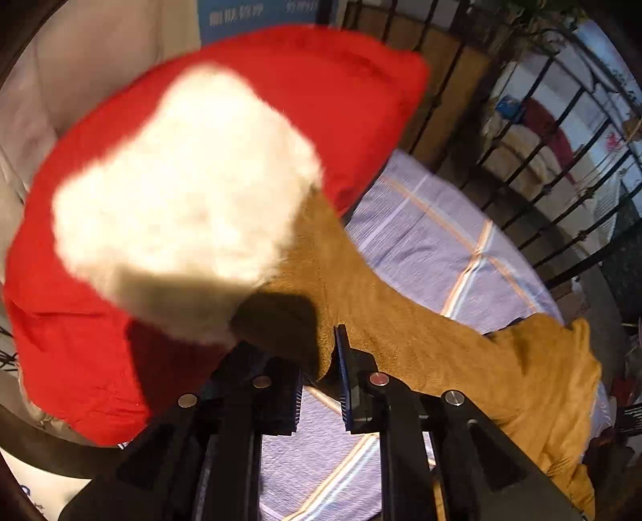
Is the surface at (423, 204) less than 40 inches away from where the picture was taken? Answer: Yep.
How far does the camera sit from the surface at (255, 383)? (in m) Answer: About 0.07 meters.
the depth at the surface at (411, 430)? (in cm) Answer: About 5 centimeters.
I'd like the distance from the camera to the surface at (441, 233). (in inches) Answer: About 14 inches.
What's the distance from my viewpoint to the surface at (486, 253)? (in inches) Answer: About 14 inches.
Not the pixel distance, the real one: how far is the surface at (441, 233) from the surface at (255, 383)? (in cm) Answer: About 36 centimeters.
